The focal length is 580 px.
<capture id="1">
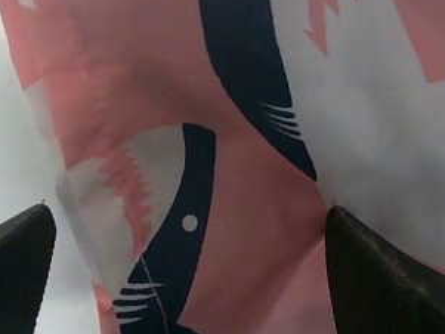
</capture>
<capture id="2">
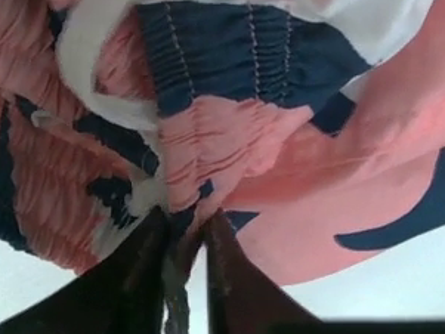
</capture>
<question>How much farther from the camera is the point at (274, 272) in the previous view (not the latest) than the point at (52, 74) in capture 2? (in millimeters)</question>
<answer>21 millimetres</answer>
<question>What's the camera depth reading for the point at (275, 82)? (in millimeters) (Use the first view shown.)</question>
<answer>126 millimetres</answer>
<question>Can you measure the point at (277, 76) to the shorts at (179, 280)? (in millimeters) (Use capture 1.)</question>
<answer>55 millimetres</answer>
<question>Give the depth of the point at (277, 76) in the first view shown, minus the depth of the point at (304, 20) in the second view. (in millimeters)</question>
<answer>20 millimetres</answer>
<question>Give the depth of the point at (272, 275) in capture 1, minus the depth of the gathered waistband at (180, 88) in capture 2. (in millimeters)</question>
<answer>37 millimetres</answer>
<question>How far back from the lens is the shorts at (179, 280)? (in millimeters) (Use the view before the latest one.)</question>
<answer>142 millimetres</answer>
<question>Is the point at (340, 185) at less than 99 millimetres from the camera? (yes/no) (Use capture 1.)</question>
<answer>no</answer>
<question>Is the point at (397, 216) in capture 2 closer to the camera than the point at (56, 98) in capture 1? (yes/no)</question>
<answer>no</answer>
